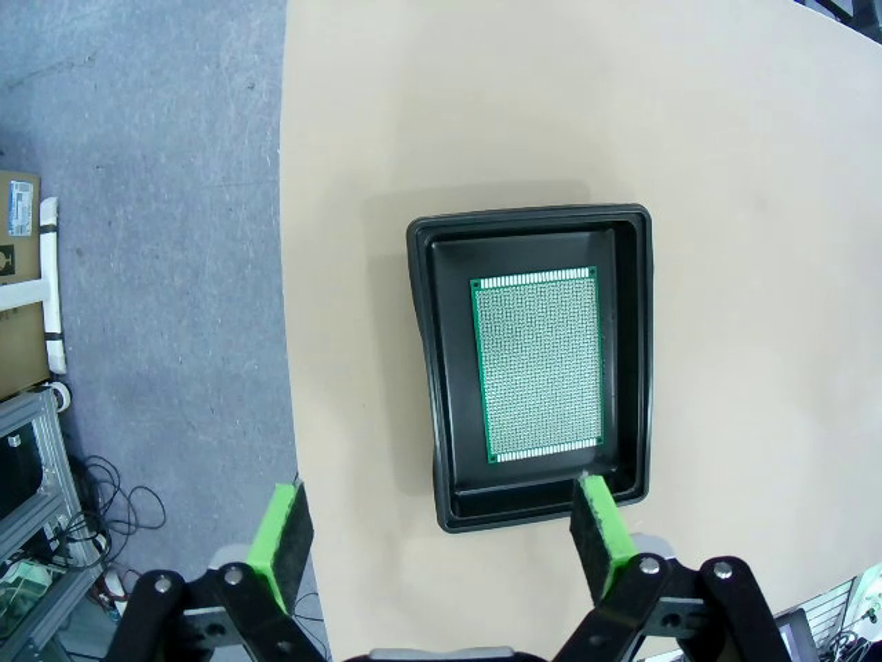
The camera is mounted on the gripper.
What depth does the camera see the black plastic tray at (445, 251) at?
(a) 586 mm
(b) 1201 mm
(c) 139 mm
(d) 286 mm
(d)
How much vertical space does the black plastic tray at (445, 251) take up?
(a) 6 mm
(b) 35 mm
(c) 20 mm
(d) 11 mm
(b)
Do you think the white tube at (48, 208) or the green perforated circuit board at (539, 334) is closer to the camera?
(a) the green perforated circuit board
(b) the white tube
(a)
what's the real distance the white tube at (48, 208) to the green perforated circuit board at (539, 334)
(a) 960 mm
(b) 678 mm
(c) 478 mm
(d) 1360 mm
(d)
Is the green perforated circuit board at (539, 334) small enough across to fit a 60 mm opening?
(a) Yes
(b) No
(b)
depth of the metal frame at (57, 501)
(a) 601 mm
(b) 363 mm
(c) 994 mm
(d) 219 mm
(c)
